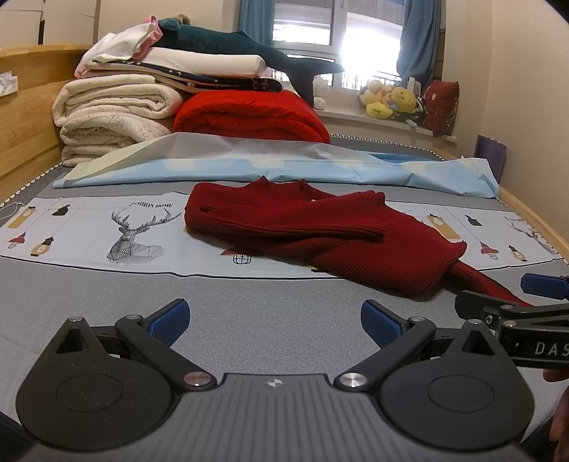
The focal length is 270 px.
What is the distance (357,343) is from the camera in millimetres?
330

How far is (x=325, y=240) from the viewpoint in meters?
0.46

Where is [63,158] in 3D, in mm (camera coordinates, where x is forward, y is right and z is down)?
(868, -961, -361)

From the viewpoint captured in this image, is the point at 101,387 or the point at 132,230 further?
the point at 132,230

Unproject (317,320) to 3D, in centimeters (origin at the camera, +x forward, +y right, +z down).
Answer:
(36.5, 5.7, 11.8)

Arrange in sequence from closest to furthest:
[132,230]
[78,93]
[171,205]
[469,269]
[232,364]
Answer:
[232,364] < [469,269] < [132,230] < [171,205] < [78,93]

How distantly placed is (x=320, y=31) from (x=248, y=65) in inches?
60.59

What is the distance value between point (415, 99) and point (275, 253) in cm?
151.6

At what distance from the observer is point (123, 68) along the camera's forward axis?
0.76 m

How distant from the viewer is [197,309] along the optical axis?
368mm

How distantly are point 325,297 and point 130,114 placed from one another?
95.0 centimetres

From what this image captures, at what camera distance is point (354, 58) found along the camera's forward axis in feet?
6.10

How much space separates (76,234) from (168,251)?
26.9 cm

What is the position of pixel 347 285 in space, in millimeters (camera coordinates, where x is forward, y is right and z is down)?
(427, 117, 79)

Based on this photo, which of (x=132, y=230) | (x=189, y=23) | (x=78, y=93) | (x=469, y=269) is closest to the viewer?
(x=469, y=269)

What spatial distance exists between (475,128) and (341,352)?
66.75 inches

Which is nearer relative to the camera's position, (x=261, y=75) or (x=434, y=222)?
(x=434, y=222)

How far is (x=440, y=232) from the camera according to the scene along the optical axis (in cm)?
60.0

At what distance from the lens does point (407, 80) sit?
5.203 feet

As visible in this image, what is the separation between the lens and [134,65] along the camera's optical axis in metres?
0.76

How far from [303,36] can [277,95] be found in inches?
58.71

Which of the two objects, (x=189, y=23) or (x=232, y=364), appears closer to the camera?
(x=232, y=364)

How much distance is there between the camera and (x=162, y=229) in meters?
0.54
